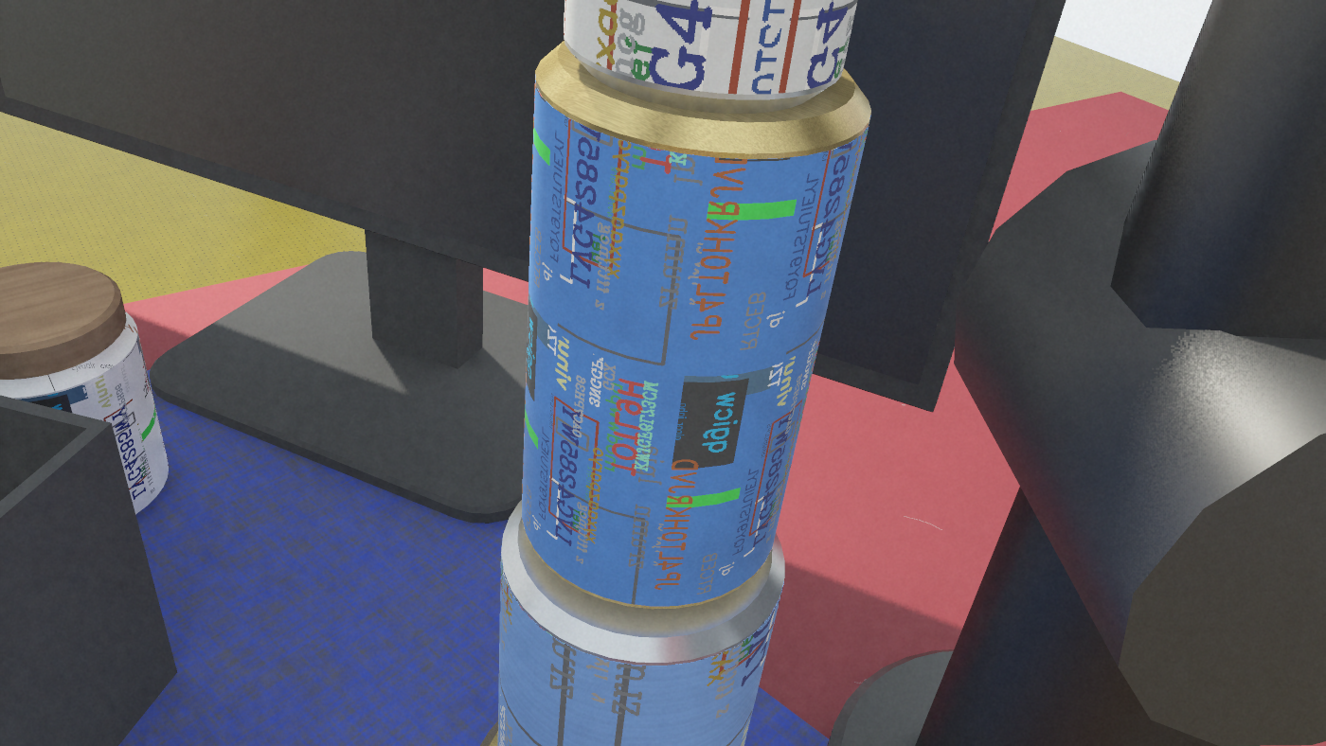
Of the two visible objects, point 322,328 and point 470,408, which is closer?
point 470,408

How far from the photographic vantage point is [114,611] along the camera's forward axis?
0.337 meters

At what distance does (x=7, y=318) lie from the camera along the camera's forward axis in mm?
388

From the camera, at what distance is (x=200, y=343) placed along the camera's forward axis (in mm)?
539

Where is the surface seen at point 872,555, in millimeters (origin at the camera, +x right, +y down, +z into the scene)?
(99, 86, 476)

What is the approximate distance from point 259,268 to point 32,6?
195.0 centimetres

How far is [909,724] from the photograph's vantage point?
35.6 cm

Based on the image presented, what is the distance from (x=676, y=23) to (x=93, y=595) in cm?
27.6

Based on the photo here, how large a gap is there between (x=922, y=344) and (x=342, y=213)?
0.955ft

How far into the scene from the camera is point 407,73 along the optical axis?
0.450m

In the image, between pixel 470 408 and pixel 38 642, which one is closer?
pixel 38 642

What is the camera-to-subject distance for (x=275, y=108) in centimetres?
49.1

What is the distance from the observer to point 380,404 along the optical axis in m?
0.512

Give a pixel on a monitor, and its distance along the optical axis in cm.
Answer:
[456,190], 47.2 cm

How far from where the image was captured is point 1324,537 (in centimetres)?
19.0

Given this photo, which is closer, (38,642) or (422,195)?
(38,642)

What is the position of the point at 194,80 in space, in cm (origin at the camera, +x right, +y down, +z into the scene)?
(-23.3, -14.5, 50.3)

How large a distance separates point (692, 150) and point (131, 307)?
0.511m
